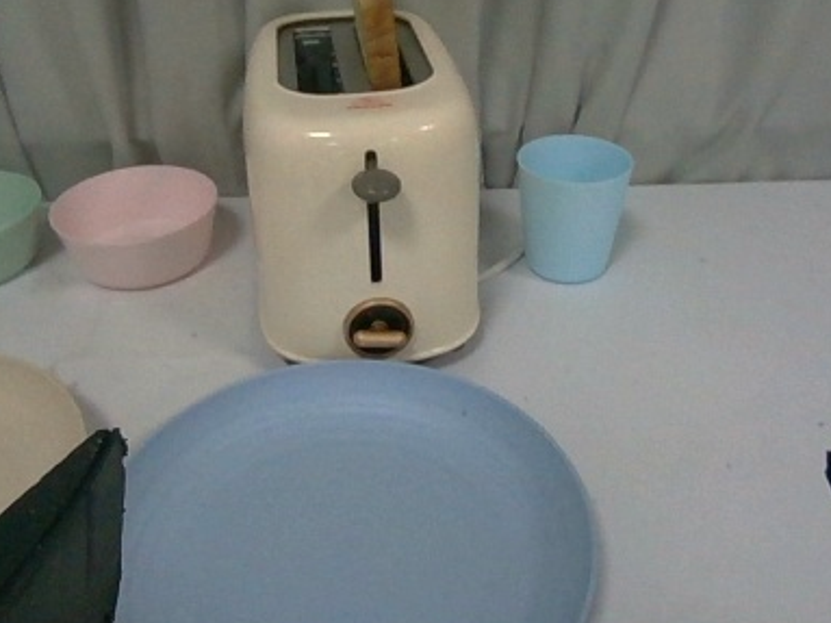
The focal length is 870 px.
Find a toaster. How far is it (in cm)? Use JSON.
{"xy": [363, 176], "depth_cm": 43.0}
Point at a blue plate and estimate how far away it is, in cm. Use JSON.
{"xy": [359, 554], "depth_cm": 39.9}
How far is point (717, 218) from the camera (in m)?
0.678
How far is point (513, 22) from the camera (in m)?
0.632
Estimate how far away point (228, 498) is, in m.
0.429
